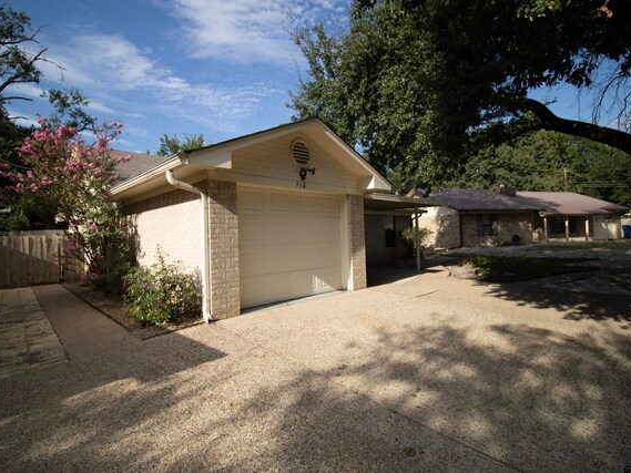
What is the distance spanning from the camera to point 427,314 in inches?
249

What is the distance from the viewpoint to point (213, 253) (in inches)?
231

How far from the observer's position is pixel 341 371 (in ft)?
12.8

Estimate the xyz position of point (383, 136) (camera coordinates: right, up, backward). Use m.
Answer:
(2.54, 3.78, -12.52)

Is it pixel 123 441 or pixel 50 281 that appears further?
pixel 50 281

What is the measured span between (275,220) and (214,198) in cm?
169

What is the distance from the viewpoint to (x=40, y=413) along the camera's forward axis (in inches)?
121

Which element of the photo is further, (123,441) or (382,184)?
(382,184)

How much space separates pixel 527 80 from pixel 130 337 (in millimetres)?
8561

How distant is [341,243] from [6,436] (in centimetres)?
700

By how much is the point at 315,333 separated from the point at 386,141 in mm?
9364

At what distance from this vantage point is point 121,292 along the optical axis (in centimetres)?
874

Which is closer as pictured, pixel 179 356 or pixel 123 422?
pixel 123 422

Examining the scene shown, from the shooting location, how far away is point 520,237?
2617cm

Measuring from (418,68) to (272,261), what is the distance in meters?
6.19

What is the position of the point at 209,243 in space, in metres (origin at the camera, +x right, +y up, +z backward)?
(-1.91, -0.12, -5.81)

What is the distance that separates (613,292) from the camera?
25.5ft

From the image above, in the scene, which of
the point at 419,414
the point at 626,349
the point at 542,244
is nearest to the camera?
the point at 419,414

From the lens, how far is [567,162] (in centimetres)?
4571

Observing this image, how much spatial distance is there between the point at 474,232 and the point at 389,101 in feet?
53.3

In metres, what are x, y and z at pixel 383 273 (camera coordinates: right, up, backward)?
(2.51, -1.36, -12.34)

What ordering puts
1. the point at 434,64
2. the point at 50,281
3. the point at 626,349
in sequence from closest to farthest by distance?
the point at 626,349 → the point at 434,64 → the point at 50,281

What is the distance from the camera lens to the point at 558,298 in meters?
7.36
